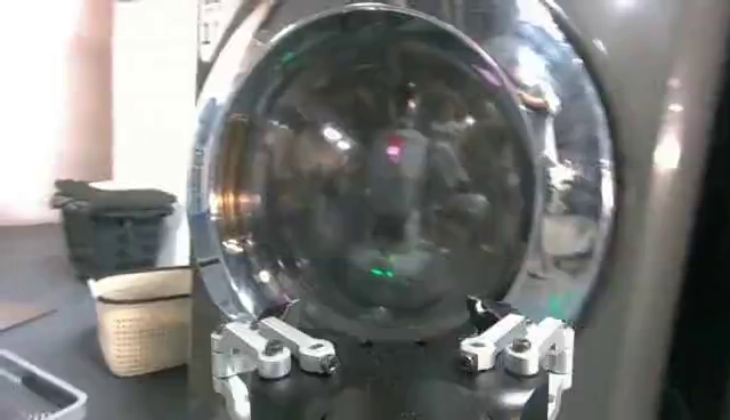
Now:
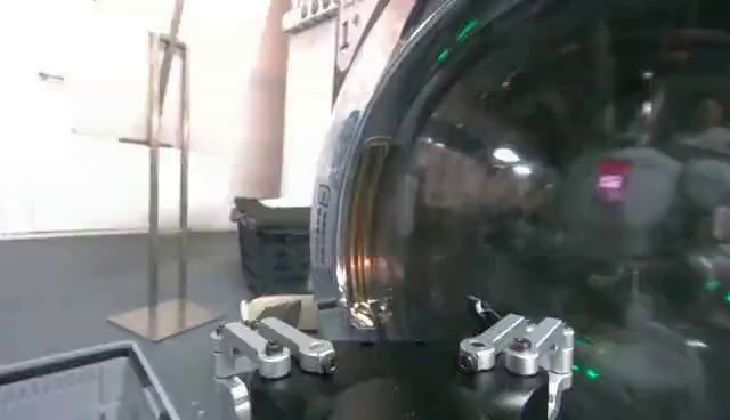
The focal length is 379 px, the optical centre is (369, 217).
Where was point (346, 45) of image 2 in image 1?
[207, 41]
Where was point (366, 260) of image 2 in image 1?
[232, 206]
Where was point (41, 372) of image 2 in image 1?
out of view
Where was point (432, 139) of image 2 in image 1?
[278, 119]
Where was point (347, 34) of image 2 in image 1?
[208, 33]
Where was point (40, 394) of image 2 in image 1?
out of view
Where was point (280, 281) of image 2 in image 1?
[120, 266]
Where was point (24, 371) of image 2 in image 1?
out of view
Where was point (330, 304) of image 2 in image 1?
[202, 245]
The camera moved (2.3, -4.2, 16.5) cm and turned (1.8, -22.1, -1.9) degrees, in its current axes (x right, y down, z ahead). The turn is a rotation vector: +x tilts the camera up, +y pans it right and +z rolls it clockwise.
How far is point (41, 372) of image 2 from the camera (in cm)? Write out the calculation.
Match in image 1: out of view, so can't triangulate
Depth by eye ≈ 69.1 cm
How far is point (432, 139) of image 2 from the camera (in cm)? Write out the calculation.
Match in image 1: (278, 119)
Lens distortion: small
With the camera's turn undone = (278, 119) rotated by (-1.8, 22.1, 1.9) degrees = (429, 133)
Disparity in y = 133 - 139 = -6 px, too small to triangulate
Depth by eye ≈ 40.5 cm
